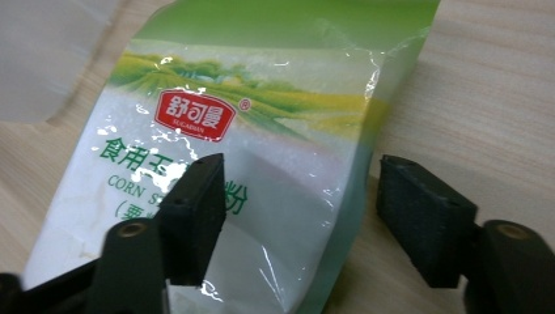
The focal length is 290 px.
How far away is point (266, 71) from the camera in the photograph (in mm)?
113

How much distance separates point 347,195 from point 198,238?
0.050 metres

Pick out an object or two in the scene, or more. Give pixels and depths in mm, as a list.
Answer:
- bag [262, 151]: 105 mm

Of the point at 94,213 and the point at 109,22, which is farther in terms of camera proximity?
the point at 109,22

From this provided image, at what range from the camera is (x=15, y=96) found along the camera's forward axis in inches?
6.20

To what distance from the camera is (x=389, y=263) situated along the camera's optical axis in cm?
11.2

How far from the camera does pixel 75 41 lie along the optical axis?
16.6cm

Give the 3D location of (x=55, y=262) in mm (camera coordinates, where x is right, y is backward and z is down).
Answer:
(-74, -94, 35)

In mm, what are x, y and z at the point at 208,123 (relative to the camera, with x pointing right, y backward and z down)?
(-28, -117, -14)

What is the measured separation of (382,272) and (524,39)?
4.15 inches

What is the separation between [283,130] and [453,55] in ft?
0.256

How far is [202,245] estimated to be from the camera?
70 millimetres

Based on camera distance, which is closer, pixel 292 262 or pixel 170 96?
pixel 292 262

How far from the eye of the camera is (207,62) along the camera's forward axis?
0.406 feet

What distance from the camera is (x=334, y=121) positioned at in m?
0.099

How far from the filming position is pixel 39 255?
102 millimetres

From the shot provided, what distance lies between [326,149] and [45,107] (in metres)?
0.179

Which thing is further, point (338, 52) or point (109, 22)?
point (109, 22)
